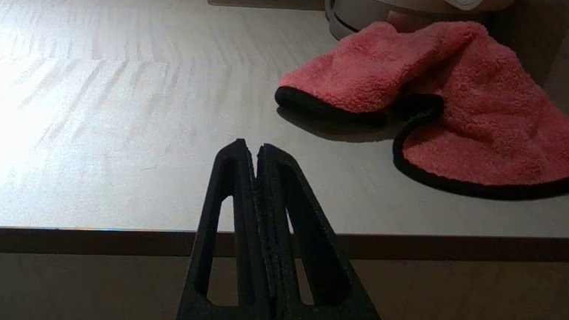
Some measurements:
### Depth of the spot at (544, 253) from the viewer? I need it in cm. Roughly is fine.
30 cm.

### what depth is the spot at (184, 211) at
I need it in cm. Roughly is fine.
26 cm.

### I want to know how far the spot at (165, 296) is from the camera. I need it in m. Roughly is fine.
0.27 m.

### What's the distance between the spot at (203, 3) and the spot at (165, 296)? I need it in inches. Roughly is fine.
15 in.

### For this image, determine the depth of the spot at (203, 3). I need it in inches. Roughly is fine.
21 in.

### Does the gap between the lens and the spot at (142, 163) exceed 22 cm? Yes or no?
Yes.

